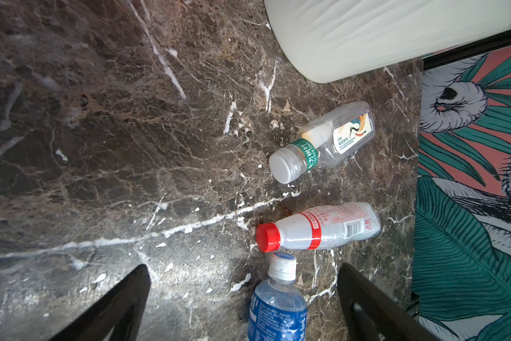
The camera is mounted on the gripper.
Which side of the fingers is the white cap at (282, 270) on, and how far over?
=> Probably 4.7cm to the right.
how far do I still have to push forward to be even with the white cap at (282, 270)
=> Roughly 8.1cm ahead of the tips.
